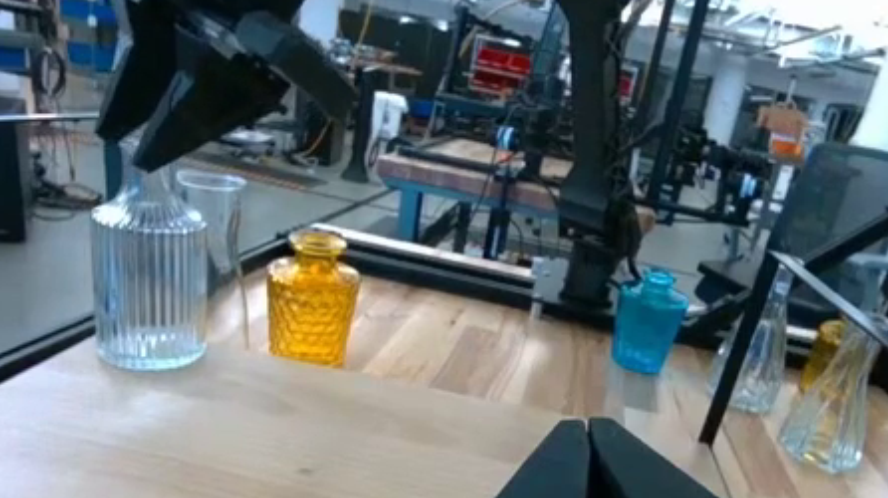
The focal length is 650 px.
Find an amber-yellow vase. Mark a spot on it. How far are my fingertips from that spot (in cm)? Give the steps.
Where the fingertips would meet: pixel (593, 450), depth ≈ 11.0 cm
Amber-yellow vase: pixel (315, 283), depth ≈ 50.5 cm
Forward = object depth - fingertip depth = 50.5 - 11.0 = 39.5 cm
Right of the fingertips ≈ -18.1 cm
Down from the fingertips ≈ -6.2 cm
Total distance = √(forward² + right² + down²) = √(39.5² + (-18.1)² + (-6.2)²) = 43.9 cm
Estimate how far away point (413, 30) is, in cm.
404.5
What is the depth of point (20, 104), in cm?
351.5
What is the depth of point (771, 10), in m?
3.562
